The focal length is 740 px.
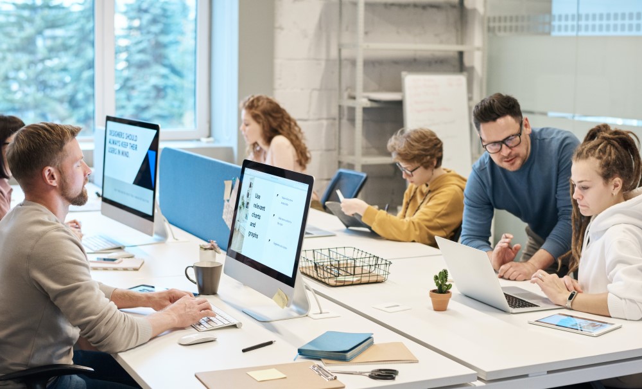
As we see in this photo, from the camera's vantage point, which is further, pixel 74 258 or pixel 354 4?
pixel 354 4

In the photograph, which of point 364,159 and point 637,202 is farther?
point 364,159

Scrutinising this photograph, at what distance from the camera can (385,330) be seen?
1883 mm

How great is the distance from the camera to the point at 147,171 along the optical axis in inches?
108

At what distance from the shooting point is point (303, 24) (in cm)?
474

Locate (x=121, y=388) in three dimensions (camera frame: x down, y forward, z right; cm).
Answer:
(49, 188, -51)

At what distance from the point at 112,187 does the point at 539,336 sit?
1.86m

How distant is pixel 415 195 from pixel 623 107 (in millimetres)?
1370

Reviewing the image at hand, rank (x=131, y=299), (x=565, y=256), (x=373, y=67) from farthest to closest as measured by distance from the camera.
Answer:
(x=373, y=67) > (x=565, y=256) > (x=131, y=299)

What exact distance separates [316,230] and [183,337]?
1485mm

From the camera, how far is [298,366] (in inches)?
63.1

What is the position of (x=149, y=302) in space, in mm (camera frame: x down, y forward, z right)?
(292, 2010, -464)

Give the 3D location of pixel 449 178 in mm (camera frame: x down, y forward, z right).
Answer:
(-66, 3051, 528)

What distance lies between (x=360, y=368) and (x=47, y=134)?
93cm

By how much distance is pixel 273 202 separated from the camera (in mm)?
1945

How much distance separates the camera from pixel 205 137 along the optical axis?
5.03 metres

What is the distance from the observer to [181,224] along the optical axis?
3.24 meters

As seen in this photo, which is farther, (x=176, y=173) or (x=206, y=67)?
(x=206, y=67)

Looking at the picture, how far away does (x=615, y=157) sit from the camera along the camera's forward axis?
6.92ft

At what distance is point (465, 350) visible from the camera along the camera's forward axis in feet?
5.66

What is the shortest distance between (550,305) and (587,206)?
31 centimetres

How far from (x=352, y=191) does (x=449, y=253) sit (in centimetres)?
165

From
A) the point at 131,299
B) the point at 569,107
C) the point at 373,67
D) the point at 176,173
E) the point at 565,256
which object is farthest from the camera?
the point at 373,67
